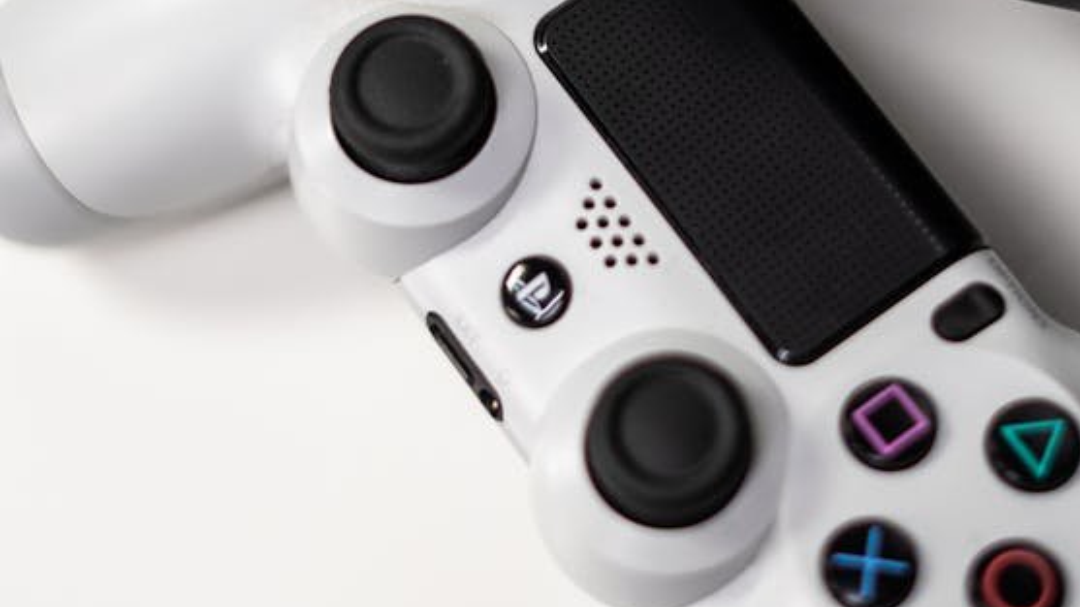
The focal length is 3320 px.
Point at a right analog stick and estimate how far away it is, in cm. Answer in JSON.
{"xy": [669, 443], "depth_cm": 36.3}
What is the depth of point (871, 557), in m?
0.363
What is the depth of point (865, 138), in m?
0.385
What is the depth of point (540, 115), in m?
0.387
